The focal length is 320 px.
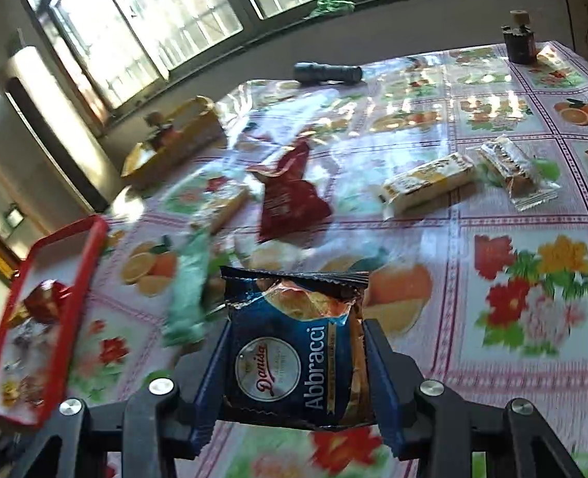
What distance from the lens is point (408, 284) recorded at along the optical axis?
20.2 centimetres

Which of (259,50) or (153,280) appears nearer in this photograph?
(153,280)

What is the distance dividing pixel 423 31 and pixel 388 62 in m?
0.642

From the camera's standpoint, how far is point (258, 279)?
11.8 centimetres

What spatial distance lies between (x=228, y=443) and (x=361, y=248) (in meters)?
0.171

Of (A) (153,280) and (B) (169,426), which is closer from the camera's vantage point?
(B) (169,426)

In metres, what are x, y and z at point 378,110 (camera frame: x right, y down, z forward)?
(0.117, -0.178, 0.407)

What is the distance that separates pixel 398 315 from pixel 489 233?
0.092 m

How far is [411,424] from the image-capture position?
2.49 inches

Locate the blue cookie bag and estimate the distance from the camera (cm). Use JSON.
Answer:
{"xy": [292, 356], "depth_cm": 9.6}

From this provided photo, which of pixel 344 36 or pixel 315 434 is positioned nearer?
pixel 315 434

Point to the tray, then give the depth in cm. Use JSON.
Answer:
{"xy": [89, 247], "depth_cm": 33.8}

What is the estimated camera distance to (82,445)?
0.049 meters

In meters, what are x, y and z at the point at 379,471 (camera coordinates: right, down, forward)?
(0.043, 0.117, 0.126)

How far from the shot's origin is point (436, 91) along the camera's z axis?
1.270 feet

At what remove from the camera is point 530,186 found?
20.1 centimetres

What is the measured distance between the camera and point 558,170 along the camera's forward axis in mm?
203

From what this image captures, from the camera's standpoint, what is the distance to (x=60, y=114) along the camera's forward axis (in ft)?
4.793

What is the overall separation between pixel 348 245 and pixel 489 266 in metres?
0.112
